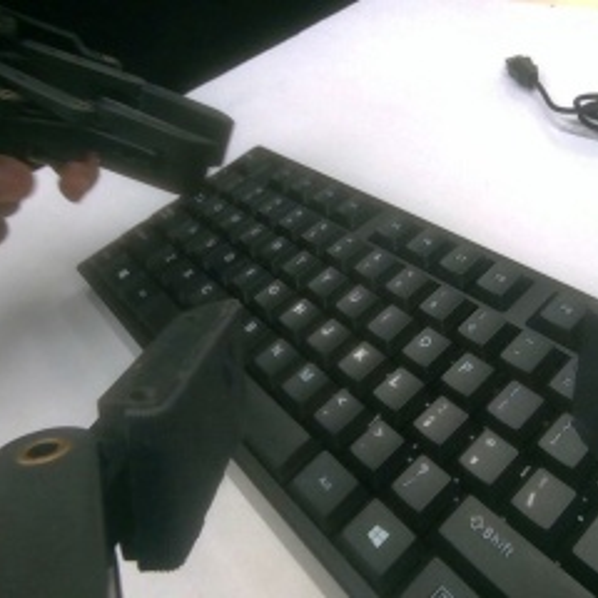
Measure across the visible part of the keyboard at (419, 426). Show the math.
Physical size ≈ 12.4 cm
Opposite edges: (296, 529), (579, 293)
Size in the image = √((579 − 296)² + (529 − 293)²) = 368 px
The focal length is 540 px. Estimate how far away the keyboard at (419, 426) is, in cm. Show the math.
Distance from the camera = focal length × physical size / size in the image = 540 × 12.4 / 368 = 18.2 cm
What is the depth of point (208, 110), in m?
0.234
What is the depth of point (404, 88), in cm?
38.8
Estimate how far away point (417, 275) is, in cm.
21.7
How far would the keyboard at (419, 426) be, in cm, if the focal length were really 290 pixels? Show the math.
Distance from the camera = focal length × physical size / size in the image = 290 × 12.4 / 368 = 9.8 cm
